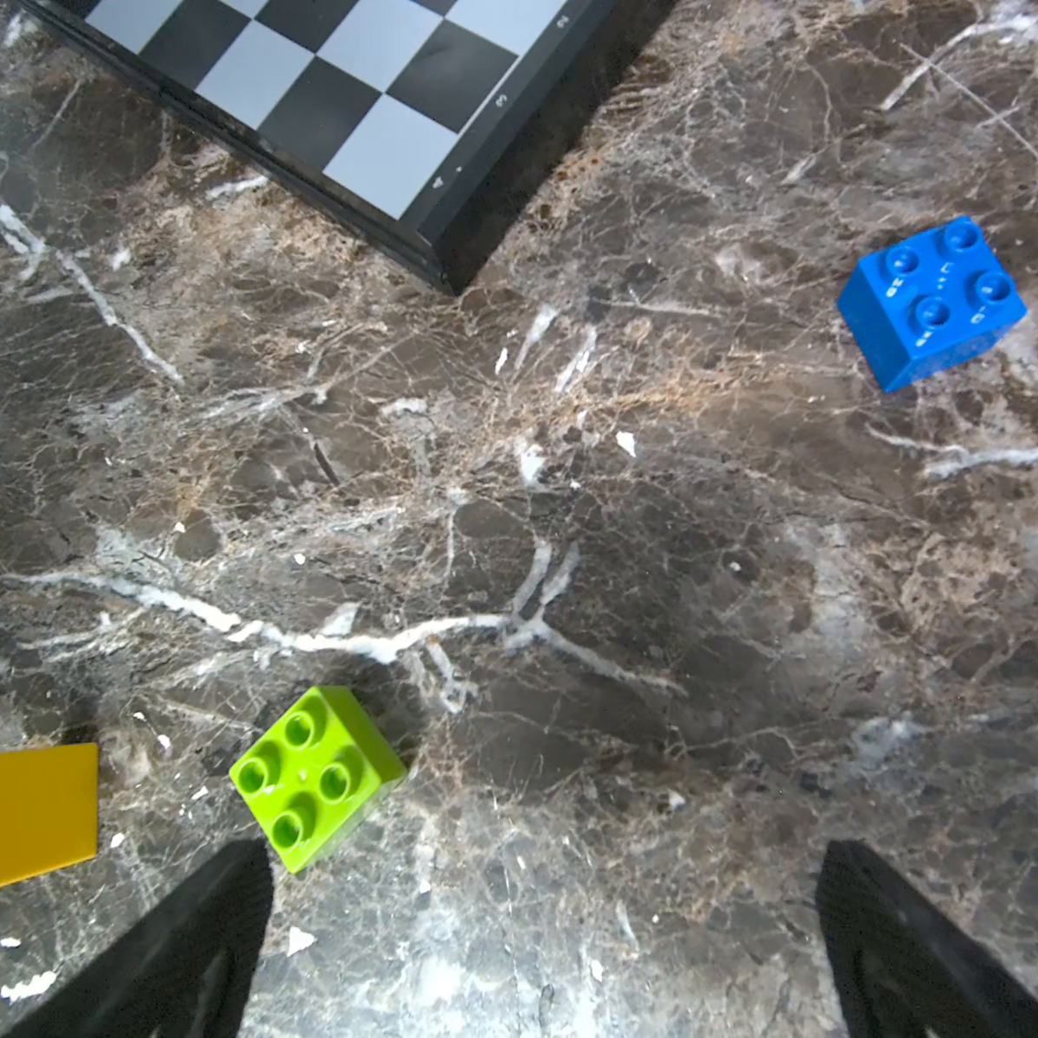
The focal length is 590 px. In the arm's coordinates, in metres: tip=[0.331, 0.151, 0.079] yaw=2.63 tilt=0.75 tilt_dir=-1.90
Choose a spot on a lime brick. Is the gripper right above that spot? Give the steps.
Lime brick: pixel (314, 776)
Where the gripper would land: (584, 801)
Error right in the picture ~ -0.069 m
Error up in the picture ~ 0.006 m
Picture right, in the arm's axes = (cos(yaw), sin(yaw)) = (cos(2.63), sin(2.63)) = (-0.872, 0.490)
Picture up, in the arm's axes = (-sin(yaw), cos(yaw)) = (-0.490, -0.872)
Move = error right * picture right + error up * picture up = -0.069 * (-0.872, 0.490) + 0.006 * (-0.490, -0.872) = (0.057, -0.039) m
New position = tip + move = (0.331, 0.151) + (0.057, -0.039) = (0.388, 0.112) m
Distance to move = sqrt(0.057**2 + (-0.039)**2) = 0.069 m
Lined up (within 0.02 m)? 0.069 >= 0.02, so no
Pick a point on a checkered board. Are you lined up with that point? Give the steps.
Checkered board: pixel (366, 92)
Where the gripper would land: (584, 801)
Error right in the picture ~ -0.064 m
Error up in the picture ~ 0.202 m
Picture right, in the arm's axes = (cos(yaw), sin(yaw)) = (cos(2.63), sin(2.63)) = (-0.872, 0.490)
Picture up, in the arm's axes = (-sin(yaw), cos(yaw)) = (-0.490, -0.872)
Move = error right * picture right + error up * picture up = -0.064 * (-0.872, 0.490) + 0.202 * (-0.490, -0.872) = (-0.043, -0.208) m
New position = tip + move = (0.331, 0.151) + (-0.043, -0.208) = (0.288, -0.057) m
Distance to move = sqrt((-0.043)**2 + (-0.208)**2) = 0.212 m
Lined up (within 0.02 m)? 0.212 >= 0.02, so no
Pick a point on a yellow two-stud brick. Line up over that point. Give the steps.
Yellow two-stud brick: pixel (3, 812)
Where the gripper would land: (584, 801)
Error right in the picture ~ -0.151 m
Error up in the picture ~ -0.002 m
Picture right, in the arm's axes = (cos(yaw), sin(yaw)) = (cos(2.63), sin(2.63)) = (-0.872, 0.490)
Picture up, in the arm's axes = (-sin(yaw), cos(yaw)) = (-0.490, -0.872)
Move = error right * picture right + error up * picture up = -0.151 * (-0.872, 0.490) + (-0.002) * (-0.490, -0.872) = (0.133, -0.072) m
New position = tip + move = (0.331, 0.151) + (0.133, -0.072) = (0.464, 0.079) m
Distance to move = sqrt(0.133**2 + (-0.072)**2) = 0.151 m
Lined up to begin with (within 0.02 m)? 0.151 >= 0.02, so no
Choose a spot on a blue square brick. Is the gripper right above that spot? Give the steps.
Blue square brick: pixel (931, 304)
Where the gripper would land: (584, 801)
Error right in the picture ~ 0.098 m
Error up in the picture ~ 0.120 m
Picture right, in the arm's axes = (cos(yaw), sin(yaw)) = (cos(2.63), sin(2.63)) = (-0.872, 0.490)
Picture up, in the arm's axes = (-sin(yaw), cos(yaw)) = (-0.490, -0.872)
Move = error right * picture right + error up * picture up = 0.098 * (-0.872, 0.490) + 0.120 * (-0.490, -0.872) = (-0.144, -0.057) m
New position = tip + move = (0.331, 0.151) + (-0.144, -0.057) = (0.187, 0.094) m
Distance to move = sqrt((-0.144)**2 + (-0.057)**2) = 0.155 m
Lined up (within 0.02 m)? 0.155 >= 0.02, so no
